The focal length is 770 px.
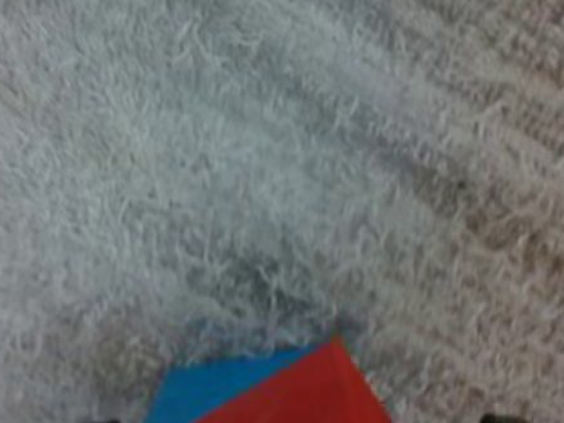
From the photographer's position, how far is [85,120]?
173 mm

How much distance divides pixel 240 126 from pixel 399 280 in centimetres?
5.0

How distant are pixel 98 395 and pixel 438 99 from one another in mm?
104

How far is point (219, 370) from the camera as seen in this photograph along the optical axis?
0.17 meters

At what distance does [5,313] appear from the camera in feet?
0.58

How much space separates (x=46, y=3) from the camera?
0.555 ft

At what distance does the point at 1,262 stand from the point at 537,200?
122 mm

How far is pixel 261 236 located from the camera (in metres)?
0.18

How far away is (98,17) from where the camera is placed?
0.17m

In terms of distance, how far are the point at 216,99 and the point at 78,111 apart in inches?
1.22

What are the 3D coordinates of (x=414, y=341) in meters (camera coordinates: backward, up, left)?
(-0.179, -0.030, -0.031)

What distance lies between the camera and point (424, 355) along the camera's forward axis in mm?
180

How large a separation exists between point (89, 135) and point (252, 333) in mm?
59

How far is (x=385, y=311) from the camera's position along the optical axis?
17.9cm

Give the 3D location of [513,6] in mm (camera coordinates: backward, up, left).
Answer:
(-170, 44, -50)

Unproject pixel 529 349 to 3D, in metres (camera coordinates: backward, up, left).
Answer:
(-0.180, -0.032, -0.057)

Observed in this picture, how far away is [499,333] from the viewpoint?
0.18 metres

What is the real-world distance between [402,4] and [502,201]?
49 millimetres
